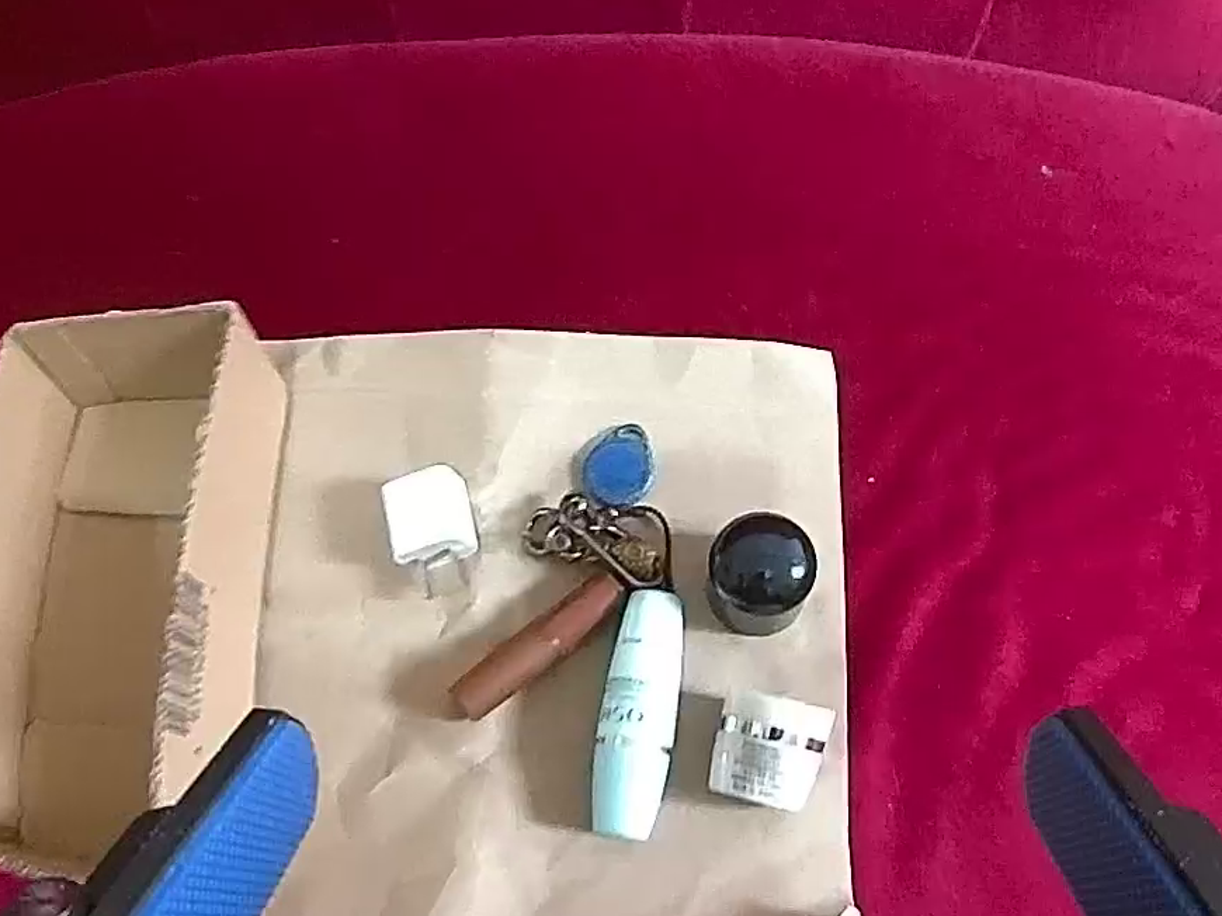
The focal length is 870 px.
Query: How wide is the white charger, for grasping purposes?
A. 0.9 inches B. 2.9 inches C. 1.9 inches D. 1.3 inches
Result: D
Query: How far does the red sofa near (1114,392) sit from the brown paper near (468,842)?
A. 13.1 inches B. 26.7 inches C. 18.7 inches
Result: A
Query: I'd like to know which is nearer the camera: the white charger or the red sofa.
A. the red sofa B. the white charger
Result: B
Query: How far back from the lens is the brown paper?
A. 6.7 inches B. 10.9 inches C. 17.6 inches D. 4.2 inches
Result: B
